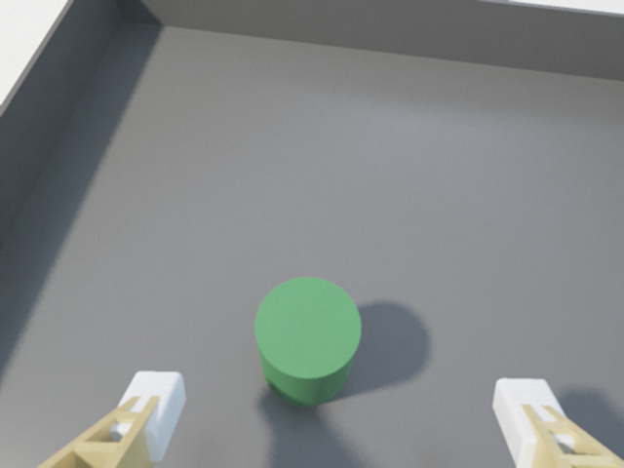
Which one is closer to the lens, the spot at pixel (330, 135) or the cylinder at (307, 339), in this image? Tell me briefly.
the cylinder at (307, 339)
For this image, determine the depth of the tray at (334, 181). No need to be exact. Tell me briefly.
It's 20cm away.
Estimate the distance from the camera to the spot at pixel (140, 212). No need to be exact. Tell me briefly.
The spot at pixel (140, 212) sits about 19cm away.
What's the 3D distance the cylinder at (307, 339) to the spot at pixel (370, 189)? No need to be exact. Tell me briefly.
Looks like 8cm.
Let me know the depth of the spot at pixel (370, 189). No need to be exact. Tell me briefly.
The camera is 20cm from the spot at pixel (370, 189).
